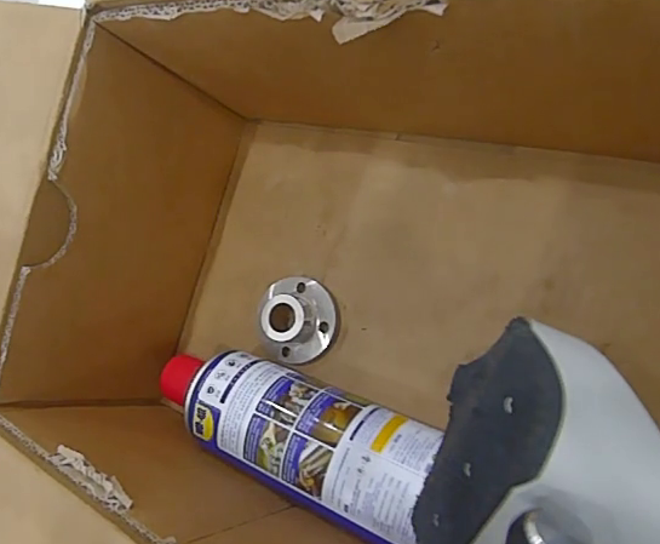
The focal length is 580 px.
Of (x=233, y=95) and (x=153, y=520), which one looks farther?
(x=233, y=95)

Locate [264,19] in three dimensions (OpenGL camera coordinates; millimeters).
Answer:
(-29, 107, -252)

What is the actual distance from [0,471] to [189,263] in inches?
7.15

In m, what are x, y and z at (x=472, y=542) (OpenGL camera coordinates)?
(0.019, -0.037, -0.082)

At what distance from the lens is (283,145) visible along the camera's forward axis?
0.399m

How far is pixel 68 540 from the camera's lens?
235 mm

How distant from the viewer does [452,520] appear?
0.090 m

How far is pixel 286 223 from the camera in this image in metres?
0.391

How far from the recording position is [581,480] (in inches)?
3.13

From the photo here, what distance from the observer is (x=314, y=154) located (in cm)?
39.0

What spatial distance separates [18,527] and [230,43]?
26.1 cm

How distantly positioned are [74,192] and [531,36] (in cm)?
22.3

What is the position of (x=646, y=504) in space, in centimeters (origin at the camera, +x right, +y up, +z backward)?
(3.9, -2.9, -8.0)

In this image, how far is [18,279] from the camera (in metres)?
0.284

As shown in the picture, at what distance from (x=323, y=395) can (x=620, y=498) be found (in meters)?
0.243

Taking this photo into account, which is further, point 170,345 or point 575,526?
point 170,345

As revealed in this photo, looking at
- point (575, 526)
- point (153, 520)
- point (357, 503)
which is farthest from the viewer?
point (357, 503)

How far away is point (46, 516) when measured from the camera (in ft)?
0.799

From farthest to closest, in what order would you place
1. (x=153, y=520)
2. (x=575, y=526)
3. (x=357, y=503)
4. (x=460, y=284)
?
(x=460, y=284)
(x=357, y=503)
(x=153, y=520)
(x=575, y=526)

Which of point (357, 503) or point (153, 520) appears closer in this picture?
point (153, 520)

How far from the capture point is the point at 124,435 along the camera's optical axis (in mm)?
315

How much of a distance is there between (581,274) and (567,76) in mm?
109

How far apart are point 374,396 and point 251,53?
0.663 ft
